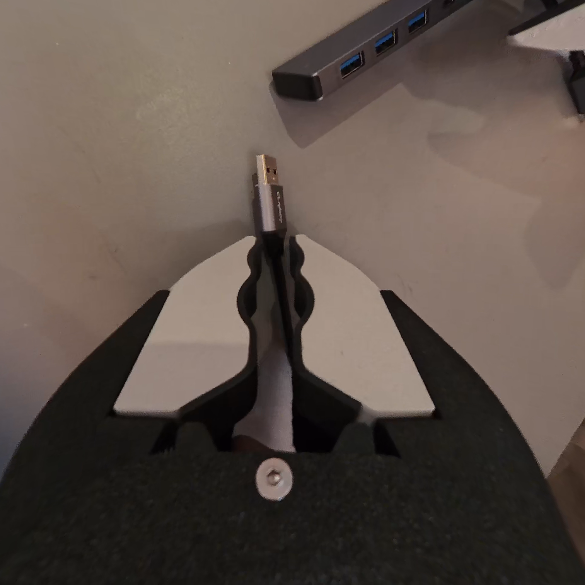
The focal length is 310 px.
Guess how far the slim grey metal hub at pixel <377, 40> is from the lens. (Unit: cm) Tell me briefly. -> 11.9 centimeters or so.
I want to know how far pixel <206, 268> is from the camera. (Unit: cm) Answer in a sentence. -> It's 10.3 centimeters away.
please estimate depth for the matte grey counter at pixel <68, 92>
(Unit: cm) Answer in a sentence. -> It's 11.4 centimeters away.
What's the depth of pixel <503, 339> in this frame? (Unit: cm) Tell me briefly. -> Somewhere near 19.7 centimeters.
